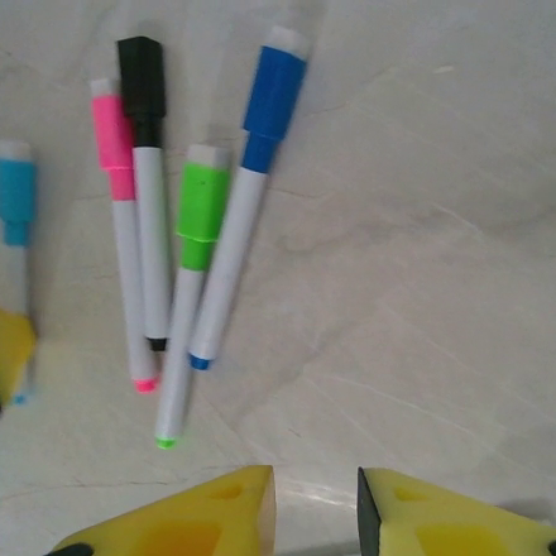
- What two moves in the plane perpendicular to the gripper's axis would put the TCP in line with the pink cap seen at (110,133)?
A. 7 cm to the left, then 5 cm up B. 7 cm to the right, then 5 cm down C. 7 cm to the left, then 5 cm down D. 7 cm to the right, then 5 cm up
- A.
